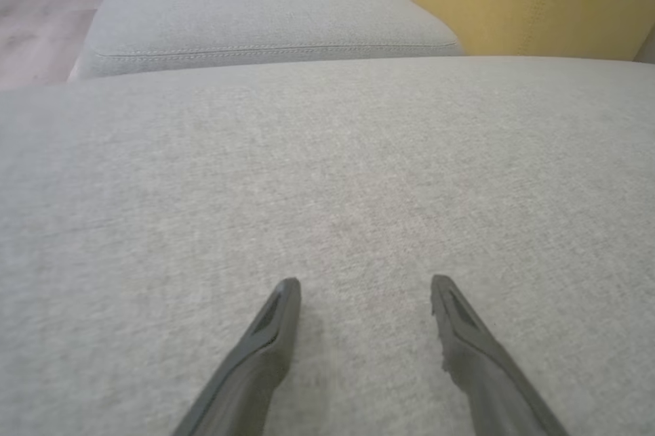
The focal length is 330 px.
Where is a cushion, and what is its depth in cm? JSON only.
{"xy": [151, 34], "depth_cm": 37.4}
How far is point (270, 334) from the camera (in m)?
0.080
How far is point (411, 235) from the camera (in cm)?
13.0
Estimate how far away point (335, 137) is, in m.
0.173
